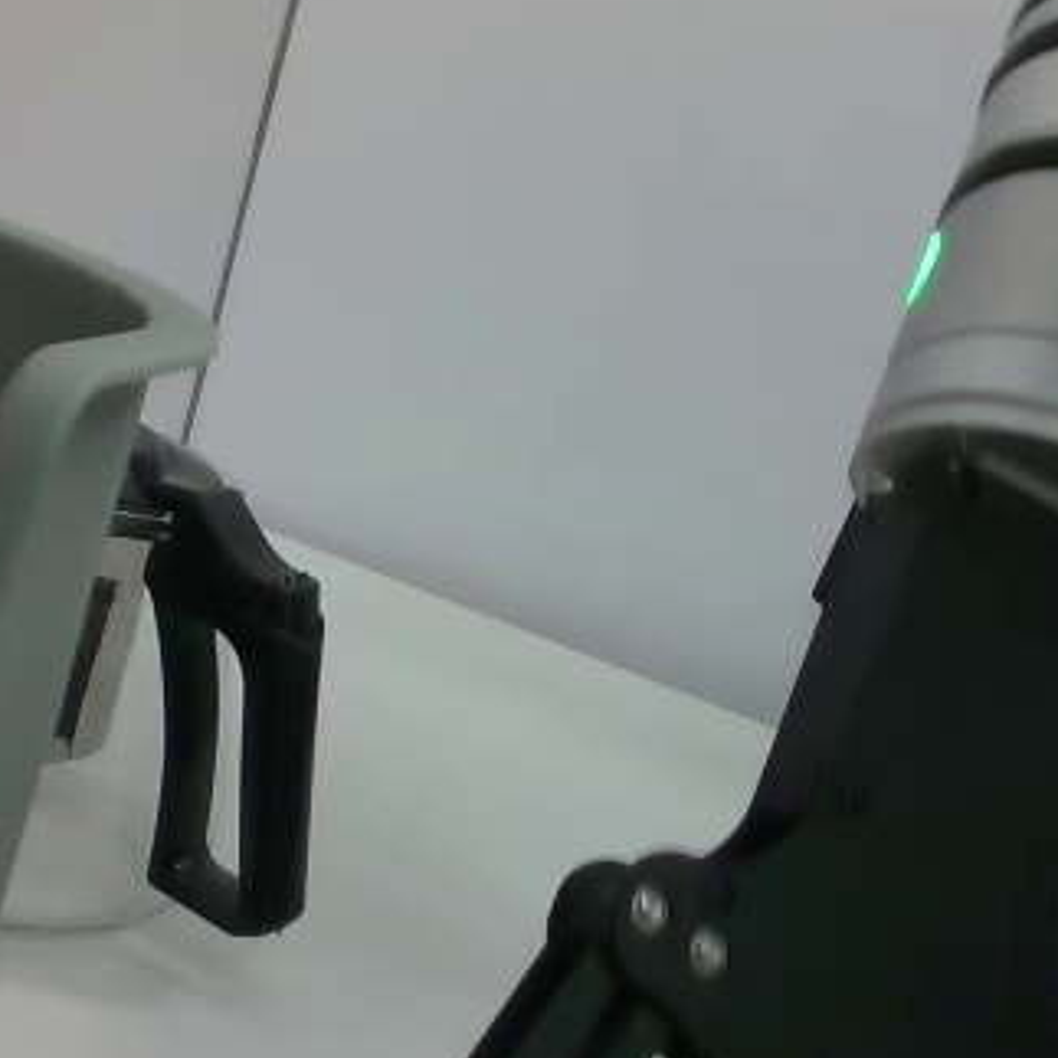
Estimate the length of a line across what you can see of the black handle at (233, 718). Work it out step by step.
True size ≈ 11.1 cm
Endpoints: (224, 483), (243, 934)
Size in the image = √((243 - 224)² + (934 - 483)²) = 451 px
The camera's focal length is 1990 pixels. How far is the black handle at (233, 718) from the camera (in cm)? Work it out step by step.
Depth = focal length · true size / size in the image = 1990 · 11.1 / 451 = 49.0 cm
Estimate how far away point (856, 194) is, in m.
0.802
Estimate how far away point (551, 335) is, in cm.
85.0
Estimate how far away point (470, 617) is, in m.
0.880
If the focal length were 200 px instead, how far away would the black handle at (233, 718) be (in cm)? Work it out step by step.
Depth = focal length · true size / size in the image = 200 · 11.1 / 451 = 4.9 cm
